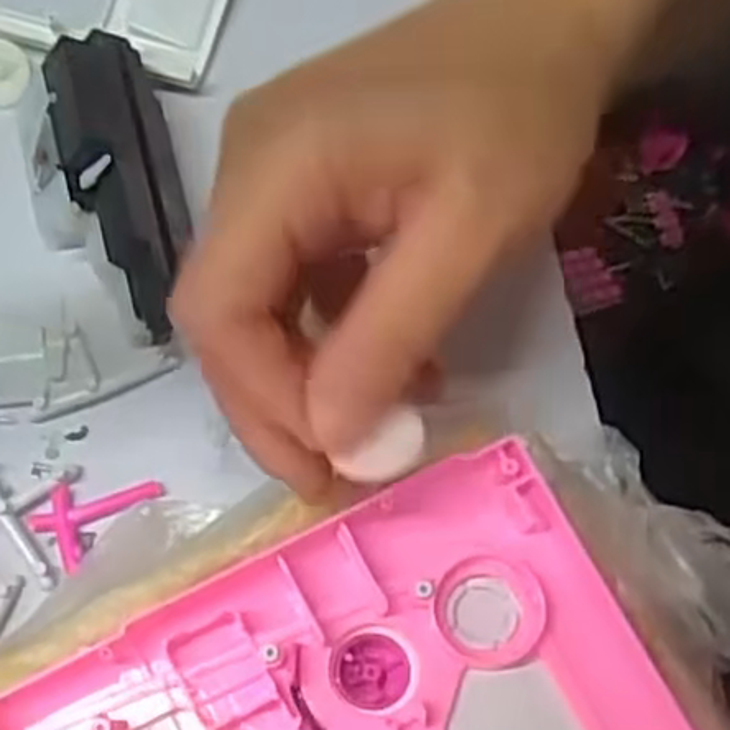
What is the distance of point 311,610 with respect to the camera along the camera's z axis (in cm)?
28.8

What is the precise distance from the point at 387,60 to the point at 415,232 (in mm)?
38

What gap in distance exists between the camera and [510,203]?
0.247 meters

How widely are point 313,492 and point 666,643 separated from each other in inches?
4.13

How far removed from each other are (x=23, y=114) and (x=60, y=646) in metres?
0.183

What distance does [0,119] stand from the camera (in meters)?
0.381

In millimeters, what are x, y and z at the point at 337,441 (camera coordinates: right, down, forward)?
(-6, 18, 250)

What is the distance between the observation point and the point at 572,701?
0.946ft

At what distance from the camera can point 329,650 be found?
0.286m

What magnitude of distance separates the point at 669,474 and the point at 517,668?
6.02 inches

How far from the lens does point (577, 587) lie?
0.293 m

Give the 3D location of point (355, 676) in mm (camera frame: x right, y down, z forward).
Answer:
(-2, 87, 293)

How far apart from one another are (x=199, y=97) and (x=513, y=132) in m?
0.174

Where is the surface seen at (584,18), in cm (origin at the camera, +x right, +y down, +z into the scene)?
(4.8, -7.5, 26.1)

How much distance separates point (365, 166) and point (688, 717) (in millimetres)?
165

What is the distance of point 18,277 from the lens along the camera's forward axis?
14.24 inches

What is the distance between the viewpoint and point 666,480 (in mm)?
419

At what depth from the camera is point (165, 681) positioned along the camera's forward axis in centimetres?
28.0
